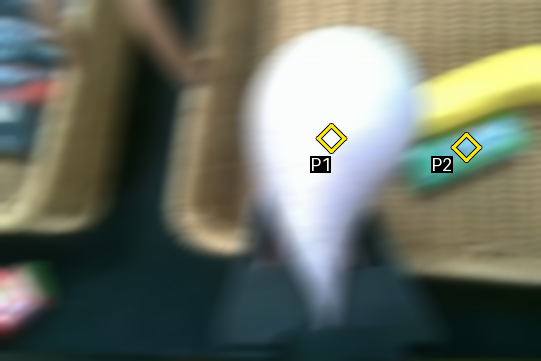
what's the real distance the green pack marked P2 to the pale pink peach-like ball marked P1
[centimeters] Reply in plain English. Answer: My estimate is 19 cm.
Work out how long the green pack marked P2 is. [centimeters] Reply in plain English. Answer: About 8 cm.
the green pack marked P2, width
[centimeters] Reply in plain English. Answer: Best guess: 3 cm.
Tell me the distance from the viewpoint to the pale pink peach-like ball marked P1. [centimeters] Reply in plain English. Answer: The pale pink peach-like ball marked P1 sits about 8 cm away.
